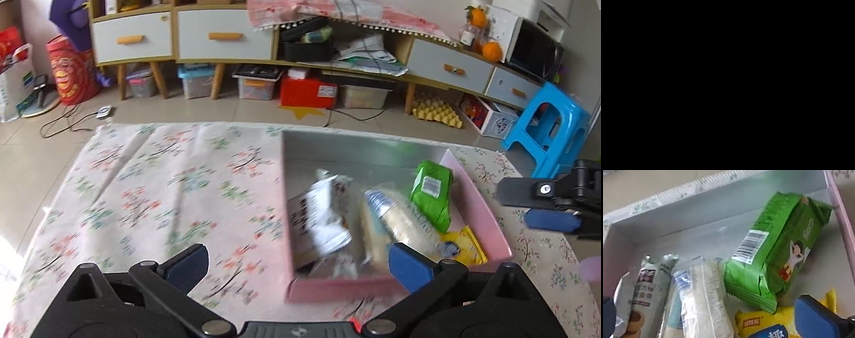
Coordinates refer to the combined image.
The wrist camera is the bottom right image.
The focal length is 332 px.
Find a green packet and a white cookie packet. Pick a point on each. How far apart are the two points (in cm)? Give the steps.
Green packet: at (779, 248), depth ≈ 24.7 cm
White cookie packet: at (641, 292), depth ≈ 29.9 cm
Offset across the image ≈ 12.4 cm
Depth offset = 29.9 − 24.7 = 5.2 cm
Distance = √(offset across the image² + depth offset²) = √(12.4² + 5.2²) = 13.4 cm
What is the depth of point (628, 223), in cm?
37.1
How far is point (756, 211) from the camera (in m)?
0.344
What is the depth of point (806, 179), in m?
0.315
